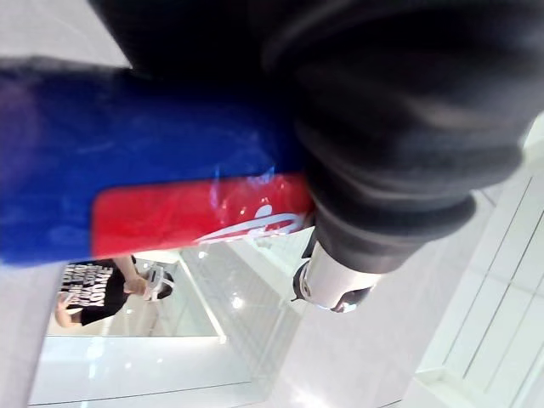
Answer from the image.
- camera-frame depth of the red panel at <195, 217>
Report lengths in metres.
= 0.060
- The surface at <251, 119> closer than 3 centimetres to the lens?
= no
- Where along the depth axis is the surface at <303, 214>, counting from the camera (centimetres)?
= 7.6
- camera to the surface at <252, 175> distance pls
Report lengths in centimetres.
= 6.5
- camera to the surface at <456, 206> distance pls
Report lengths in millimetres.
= 70
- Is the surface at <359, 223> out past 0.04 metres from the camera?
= yes
